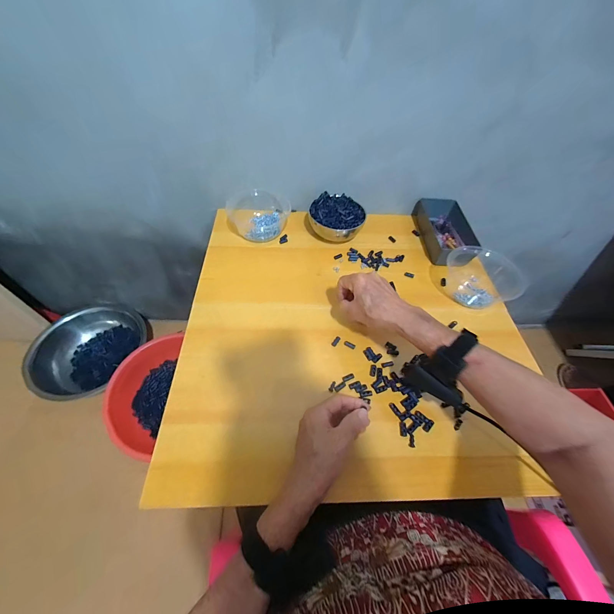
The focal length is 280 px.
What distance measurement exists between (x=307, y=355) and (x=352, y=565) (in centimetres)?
26.0

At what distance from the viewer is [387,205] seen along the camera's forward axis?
27.03 inches

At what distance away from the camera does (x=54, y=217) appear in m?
0.707

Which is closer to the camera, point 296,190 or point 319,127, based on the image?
point 319,127

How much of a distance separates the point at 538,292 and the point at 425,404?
0.886 meters

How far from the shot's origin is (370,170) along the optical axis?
2.045ft

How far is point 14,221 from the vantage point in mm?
716

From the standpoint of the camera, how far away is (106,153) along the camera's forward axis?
1.935ft

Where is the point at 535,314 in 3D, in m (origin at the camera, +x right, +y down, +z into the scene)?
(0.868, 0.028, 1.067)

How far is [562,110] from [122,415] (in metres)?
1.273

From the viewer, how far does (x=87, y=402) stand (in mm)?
1063

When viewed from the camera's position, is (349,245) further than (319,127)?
Yes

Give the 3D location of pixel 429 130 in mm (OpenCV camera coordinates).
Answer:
(256, -370, 587)

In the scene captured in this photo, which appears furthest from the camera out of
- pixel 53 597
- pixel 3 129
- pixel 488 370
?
pixel 53 597

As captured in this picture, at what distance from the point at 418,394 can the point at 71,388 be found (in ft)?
3.334

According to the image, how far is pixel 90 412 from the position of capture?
3.467 feet

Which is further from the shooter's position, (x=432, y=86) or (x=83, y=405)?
(x=83, y=405)

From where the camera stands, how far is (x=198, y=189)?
0.652m

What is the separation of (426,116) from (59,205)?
0.864 meters

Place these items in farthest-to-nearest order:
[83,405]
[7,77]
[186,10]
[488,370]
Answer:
1. [83,405]
2. [7,77]
3. [186,10]
4. [488,370]

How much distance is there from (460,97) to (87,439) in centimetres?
149.3

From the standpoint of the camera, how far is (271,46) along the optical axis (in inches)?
17.57

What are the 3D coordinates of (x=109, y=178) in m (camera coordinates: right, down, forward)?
(-0.445, -0.289, 0.631)
